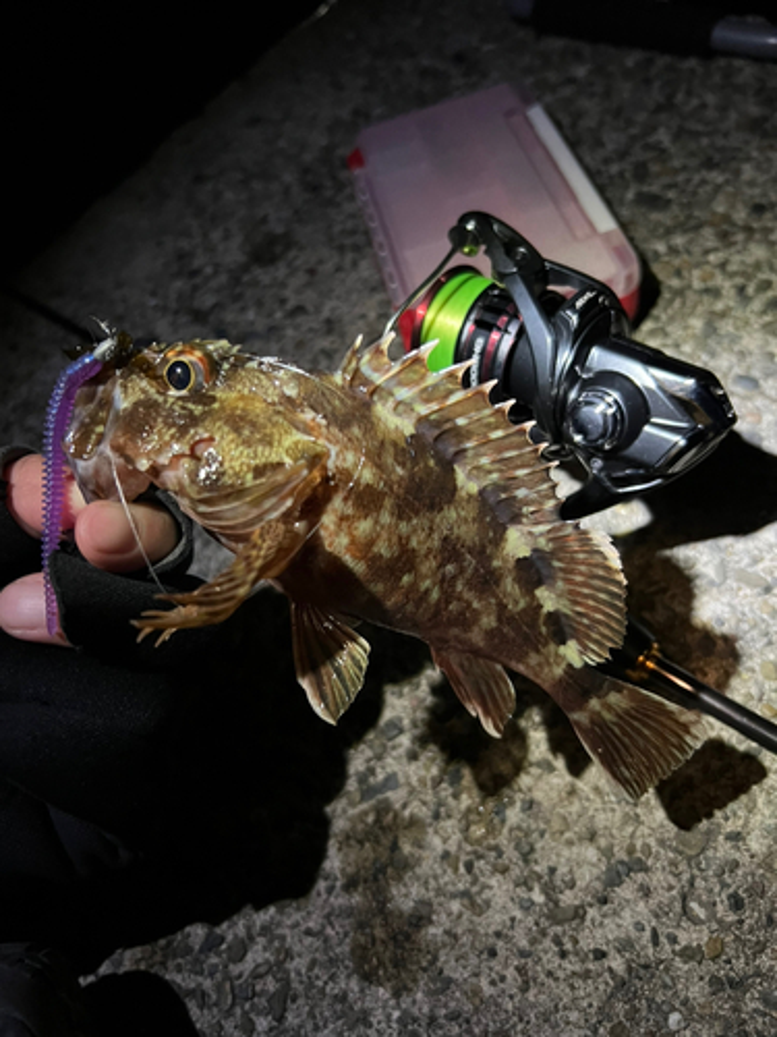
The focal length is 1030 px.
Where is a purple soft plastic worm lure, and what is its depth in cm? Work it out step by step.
Position in the image: (56, 465)
Edges: (48, 631), (73, 361)
Size in pixels = √((73 - 48)² + (631 - 361)²) = 271 px
Physical size ≈ 5.4 cm
Depth = focal length × physical size / size in pixels = 1030 × 5.4 / 271 = 20.5 cm
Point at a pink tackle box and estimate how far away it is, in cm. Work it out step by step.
Position in the image: (483, 179)
Edges: (349, 158), (624, 235)
Size in pixels = √((624 - 349)² + (235 - 158)²) = 286 px
Physical size ≈ 9.8 cm
Depth = focal length × physical size / size in pixels = 1030 × 9.8 / 286 = 35.3 cm
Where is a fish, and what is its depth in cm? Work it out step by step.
Position in the image: (380, 529)
Edges: (100, 374), (703, 729)
Size in pixels = √((703 - 100)² + (729 - 374)²) = 700 px
Physical size ≈ 14.1 cm
Depth = focal length × physical size / size in pixels = 1030 × 14.1 / 700 = 20.7 cm
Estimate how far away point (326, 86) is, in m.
0.43
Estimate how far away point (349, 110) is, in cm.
42.2
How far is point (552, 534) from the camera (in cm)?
21.8
